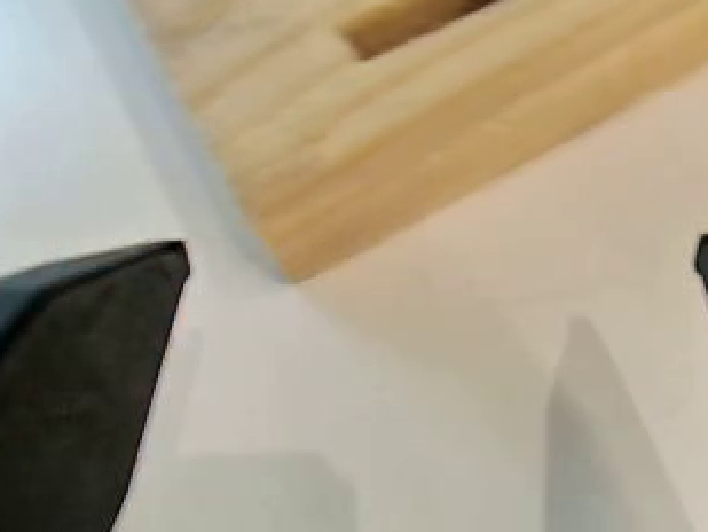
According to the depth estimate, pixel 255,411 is 4.8 inches from the camera.
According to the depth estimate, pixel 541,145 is 5.4 inches from the camera.
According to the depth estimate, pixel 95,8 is 7.6 inches from the camera.
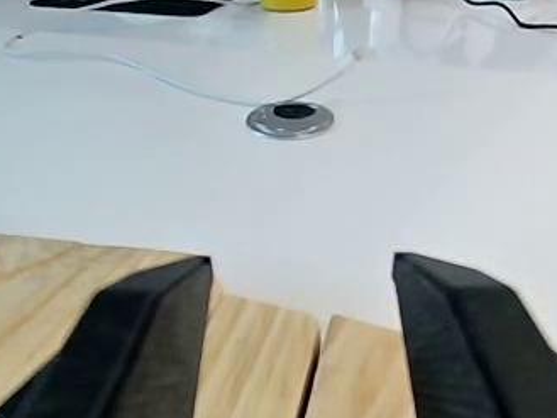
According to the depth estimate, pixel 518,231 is 9.1 inches from the camera.
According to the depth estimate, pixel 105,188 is 10.9 inches from the camera.
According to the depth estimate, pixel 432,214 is 9.6 inches from the camera.
